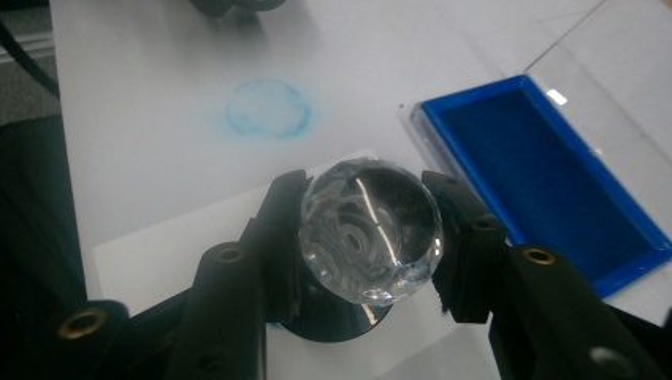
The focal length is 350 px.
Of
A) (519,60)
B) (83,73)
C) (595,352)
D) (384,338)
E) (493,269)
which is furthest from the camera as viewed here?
(519,60)

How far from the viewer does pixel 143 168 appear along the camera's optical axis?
176 mm

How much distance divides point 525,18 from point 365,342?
0.284 m

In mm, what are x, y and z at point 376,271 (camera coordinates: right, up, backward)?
(10, -20, -84)

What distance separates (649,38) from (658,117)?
93 mm

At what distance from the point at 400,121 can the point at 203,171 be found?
119mm

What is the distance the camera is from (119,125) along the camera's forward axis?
7.30 inches

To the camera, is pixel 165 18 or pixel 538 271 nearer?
pixel 538 271

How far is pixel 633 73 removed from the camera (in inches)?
10.57

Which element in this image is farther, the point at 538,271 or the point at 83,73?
the point at 83,73

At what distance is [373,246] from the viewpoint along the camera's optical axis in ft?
0.281

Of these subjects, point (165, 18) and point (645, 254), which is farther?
point (165, 18)

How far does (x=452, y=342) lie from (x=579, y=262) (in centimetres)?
7.7

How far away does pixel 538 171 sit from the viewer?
19.3 centimetres

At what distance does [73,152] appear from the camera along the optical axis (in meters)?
0.175

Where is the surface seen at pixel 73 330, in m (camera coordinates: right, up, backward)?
(-0.043, -0.023, -0.056)

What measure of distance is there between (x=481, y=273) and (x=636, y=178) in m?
0.215

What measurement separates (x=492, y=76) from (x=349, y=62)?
103mm

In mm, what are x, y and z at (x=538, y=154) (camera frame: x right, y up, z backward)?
(117, 21, -198)

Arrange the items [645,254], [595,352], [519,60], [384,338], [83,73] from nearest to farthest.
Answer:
[595,352] → [384,338] → [645,254] → [83,73] → [519,60]

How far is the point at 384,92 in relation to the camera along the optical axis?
8.75 inches

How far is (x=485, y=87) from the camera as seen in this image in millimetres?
215

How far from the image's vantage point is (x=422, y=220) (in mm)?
86
